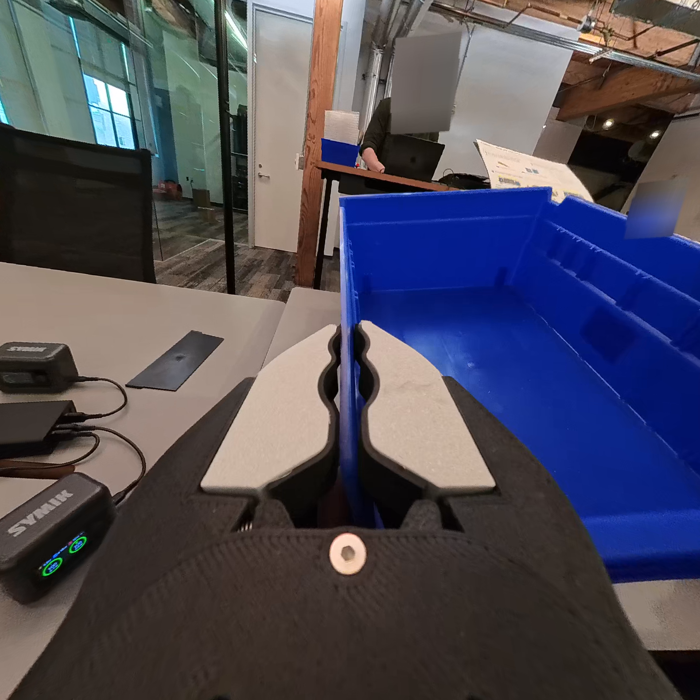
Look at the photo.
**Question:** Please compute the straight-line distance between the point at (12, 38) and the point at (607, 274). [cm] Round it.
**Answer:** 693 cm

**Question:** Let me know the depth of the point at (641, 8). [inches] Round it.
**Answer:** 96 in

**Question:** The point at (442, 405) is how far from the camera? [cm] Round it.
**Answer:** 8 cm

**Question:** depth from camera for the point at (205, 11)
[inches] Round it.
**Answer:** 136 in

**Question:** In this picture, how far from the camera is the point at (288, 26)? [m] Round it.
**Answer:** 3.06 m

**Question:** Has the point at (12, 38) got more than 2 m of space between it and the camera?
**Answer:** Yep

